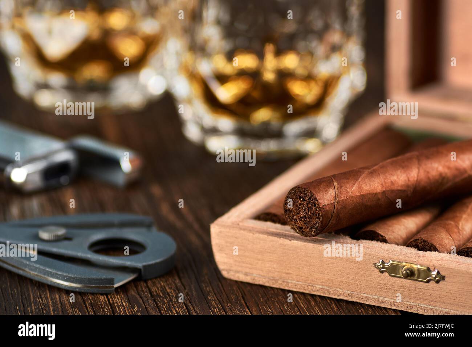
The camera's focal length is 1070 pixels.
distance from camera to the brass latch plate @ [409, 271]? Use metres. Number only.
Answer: 0.385
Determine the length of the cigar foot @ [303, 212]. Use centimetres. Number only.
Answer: 1.9
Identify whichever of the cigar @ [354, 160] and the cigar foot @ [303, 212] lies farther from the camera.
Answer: cigar
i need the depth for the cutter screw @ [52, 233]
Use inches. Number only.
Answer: 16.8
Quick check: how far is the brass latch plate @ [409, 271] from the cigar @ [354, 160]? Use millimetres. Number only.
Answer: 95
